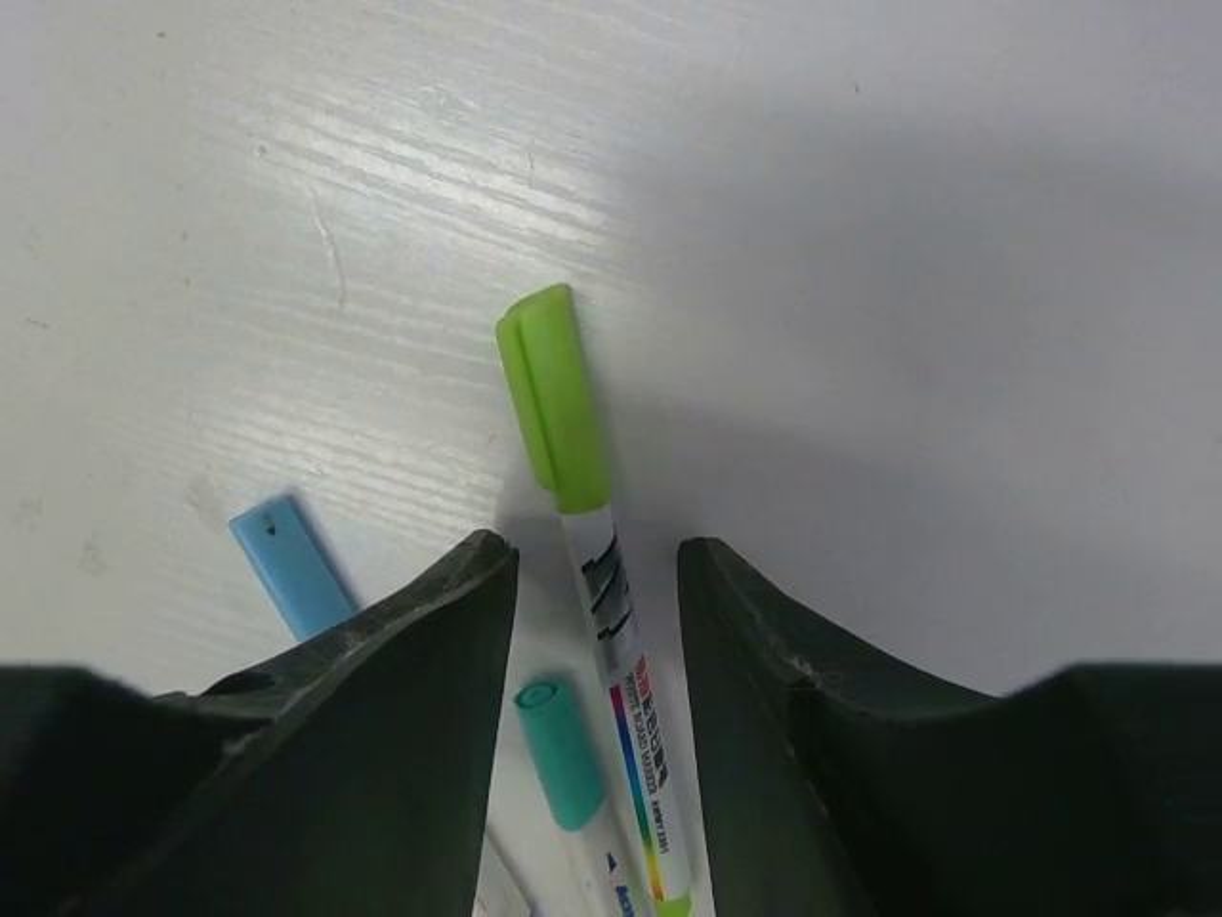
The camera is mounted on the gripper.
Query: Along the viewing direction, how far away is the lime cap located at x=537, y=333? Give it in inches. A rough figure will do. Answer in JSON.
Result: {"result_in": 5}
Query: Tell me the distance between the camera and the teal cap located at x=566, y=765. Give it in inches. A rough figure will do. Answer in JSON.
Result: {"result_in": 6}
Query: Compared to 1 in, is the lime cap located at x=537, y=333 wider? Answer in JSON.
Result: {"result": false}
